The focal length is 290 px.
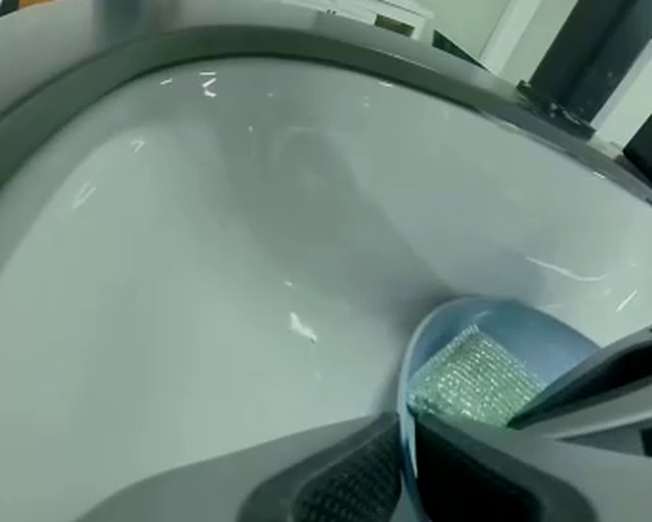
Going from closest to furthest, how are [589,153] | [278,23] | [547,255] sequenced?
[278,23]
[589,153]
[547,255]

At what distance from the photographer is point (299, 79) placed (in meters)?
0.11

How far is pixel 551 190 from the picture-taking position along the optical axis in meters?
0.14

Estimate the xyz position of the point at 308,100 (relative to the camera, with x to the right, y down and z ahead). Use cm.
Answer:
(-1.0, -6.8, 11.8)

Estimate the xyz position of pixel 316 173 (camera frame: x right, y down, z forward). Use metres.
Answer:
(-0.005, -0.041, 0.133)

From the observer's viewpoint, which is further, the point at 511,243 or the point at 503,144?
the point at 511,243

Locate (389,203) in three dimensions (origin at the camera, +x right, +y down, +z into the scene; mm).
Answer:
(32, -30, 147)

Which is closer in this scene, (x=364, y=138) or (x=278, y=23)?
(x=278, y=23)

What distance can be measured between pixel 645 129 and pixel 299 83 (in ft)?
1.13

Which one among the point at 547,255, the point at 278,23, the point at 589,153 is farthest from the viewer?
the point at 547,255

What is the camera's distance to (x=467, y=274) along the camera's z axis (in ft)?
0.58

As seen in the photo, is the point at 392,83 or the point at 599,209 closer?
the point at 392,83

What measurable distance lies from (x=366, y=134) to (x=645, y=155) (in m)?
0.30

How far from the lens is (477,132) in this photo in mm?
129

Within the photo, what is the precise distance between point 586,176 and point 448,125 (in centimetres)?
11.0

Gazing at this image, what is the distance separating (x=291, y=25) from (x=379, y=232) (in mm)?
106

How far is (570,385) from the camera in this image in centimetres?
9.7

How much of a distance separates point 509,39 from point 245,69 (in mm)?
3096

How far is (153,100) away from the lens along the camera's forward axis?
86 mm

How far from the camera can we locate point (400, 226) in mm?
155

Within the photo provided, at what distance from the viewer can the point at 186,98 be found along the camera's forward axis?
0.313 ft

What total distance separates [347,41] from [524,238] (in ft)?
0.52

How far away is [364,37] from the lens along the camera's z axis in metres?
0.12
